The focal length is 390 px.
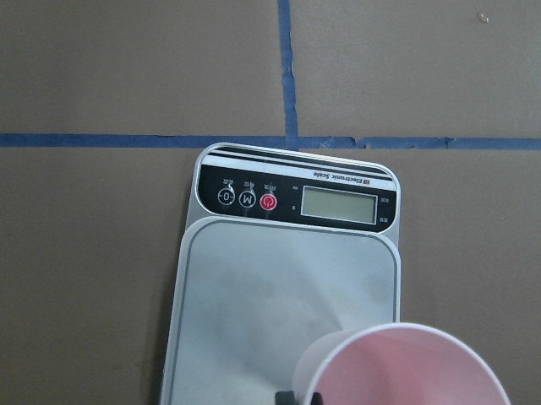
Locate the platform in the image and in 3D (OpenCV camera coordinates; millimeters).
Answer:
(271, 286), at (1, 53, 254)

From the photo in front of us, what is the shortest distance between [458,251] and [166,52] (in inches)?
10.87

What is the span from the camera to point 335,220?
28.0cm

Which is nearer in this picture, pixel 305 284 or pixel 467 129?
pixel 305 284

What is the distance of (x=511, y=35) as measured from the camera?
0.347 metres

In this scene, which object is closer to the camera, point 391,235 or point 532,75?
point 391,235

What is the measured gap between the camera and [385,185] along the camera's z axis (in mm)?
288

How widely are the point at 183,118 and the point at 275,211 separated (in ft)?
0.335

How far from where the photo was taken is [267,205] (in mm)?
276

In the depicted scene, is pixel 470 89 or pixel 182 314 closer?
pixel 182 314

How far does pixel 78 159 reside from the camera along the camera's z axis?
0.285m

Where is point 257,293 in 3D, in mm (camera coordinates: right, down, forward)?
(-9, 57, 252)

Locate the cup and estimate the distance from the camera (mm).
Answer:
[407,370], 217 mm

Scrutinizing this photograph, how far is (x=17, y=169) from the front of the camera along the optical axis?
279 millimetres

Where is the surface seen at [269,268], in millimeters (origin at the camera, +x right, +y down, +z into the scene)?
(-1, 42, 256)

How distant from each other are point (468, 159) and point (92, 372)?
32.5cm

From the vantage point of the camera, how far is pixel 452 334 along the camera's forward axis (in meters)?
0.297

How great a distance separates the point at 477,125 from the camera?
328 millimetres

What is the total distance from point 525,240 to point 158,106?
0.309 metres
